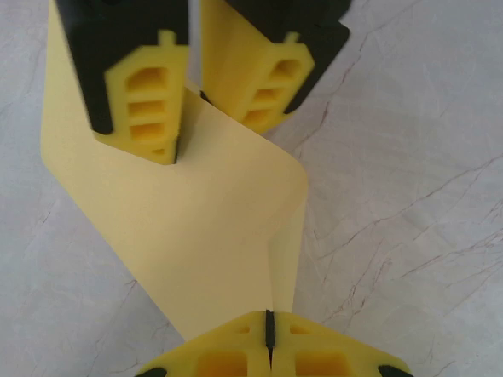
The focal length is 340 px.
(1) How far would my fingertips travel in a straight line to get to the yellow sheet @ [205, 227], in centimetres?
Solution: Around 5.6 centimetres to the yellow sheet @ [205, 227].
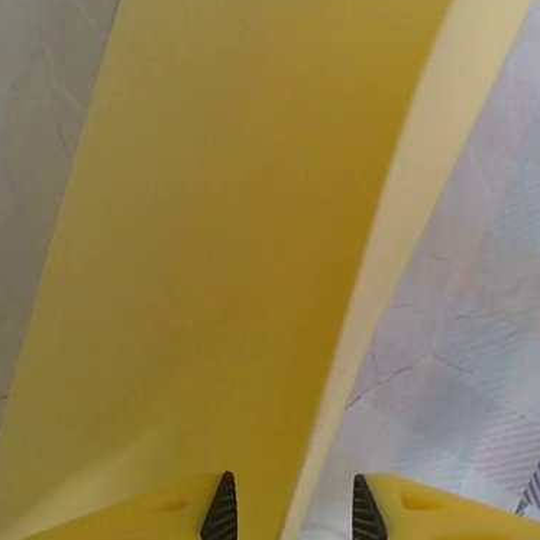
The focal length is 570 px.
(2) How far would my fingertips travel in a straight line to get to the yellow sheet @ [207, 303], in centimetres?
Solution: Around 3.7 centimetres to the yellow sheet @ [207, 303].
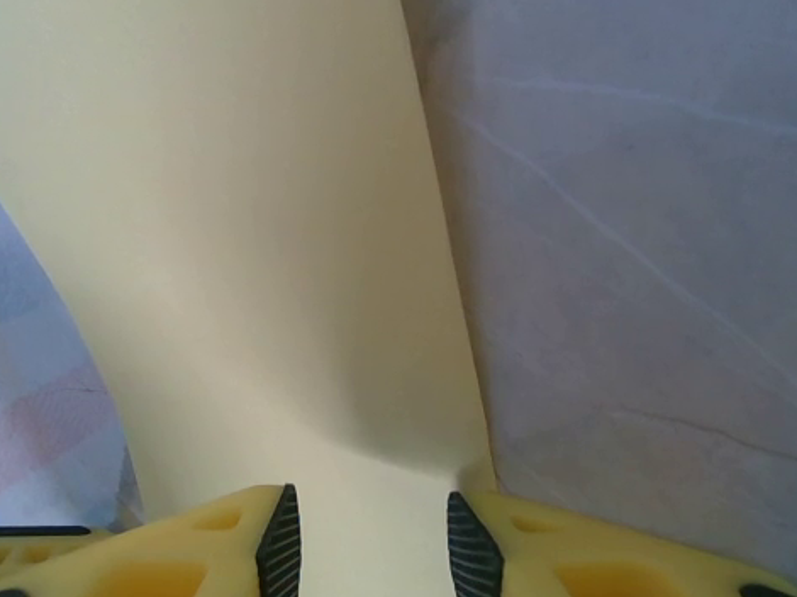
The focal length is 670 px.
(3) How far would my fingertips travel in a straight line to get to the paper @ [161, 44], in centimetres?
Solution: Around 7.1 centimetres to the paper @ [161, 44].
